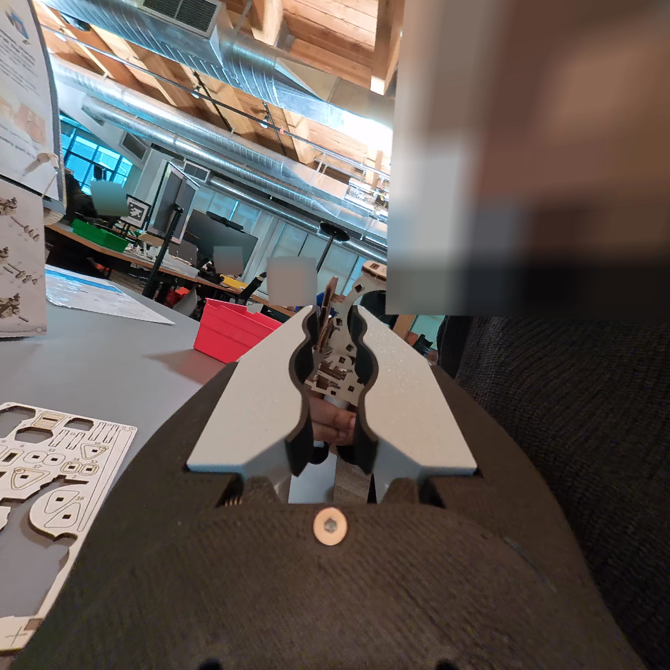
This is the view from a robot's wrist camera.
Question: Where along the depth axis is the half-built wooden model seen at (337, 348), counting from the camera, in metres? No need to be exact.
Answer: 0.16 m.

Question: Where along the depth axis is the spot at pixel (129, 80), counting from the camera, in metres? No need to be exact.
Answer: 4.64 m.

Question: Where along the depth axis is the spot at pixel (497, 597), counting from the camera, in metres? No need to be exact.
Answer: 0.04 m.

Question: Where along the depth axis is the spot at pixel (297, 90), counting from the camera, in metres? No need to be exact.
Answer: 2.47 m.

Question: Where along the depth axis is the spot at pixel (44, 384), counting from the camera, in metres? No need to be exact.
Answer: 0.26 m.

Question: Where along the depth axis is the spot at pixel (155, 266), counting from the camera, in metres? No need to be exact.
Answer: 1.33 m.

